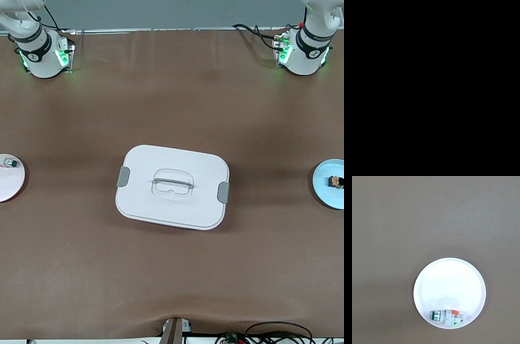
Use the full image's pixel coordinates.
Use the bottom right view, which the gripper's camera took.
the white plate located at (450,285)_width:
18.7 cm
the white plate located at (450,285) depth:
64.3 cm
